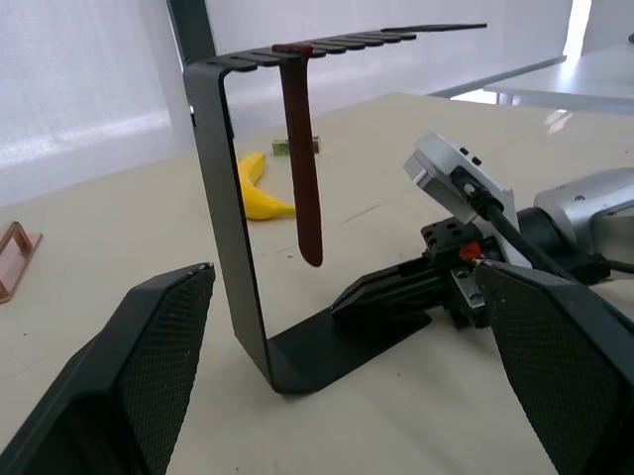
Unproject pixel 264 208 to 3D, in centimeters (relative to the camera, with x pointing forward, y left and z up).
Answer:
(43.6, 5.6, 3.4)

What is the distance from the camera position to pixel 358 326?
0.266 meters

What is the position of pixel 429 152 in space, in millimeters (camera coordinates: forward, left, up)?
(212, -64, 47)

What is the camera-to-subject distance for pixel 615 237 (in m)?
0.220

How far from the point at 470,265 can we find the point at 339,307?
91 millimetres

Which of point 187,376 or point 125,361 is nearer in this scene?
point 125,361

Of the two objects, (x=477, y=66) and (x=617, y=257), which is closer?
(x=617, y=257)

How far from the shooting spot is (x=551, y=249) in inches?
9.07

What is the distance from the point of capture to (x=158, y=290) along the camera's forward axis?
0.245 ft

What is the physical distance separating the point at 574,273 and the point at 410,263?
95 mm

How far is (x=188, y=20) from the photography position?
2.389 ft

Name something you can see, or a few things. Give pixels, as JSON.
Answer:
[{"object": "stand", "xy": [238, 233]}]

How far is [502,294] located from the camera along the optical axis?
8.9 centimetres

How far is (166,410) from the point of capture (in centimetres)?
7.1

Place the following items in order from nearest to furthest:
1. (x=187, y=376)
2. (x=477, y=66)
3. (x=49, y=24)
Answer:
1. (x=187, y=376)
2. (x=49, y=24)
3. (x=477, y=66)

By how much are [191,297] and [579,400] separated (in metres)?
0.076

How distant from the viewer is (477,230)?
0.744 feet

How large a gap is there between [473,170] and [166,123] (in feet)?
2.345
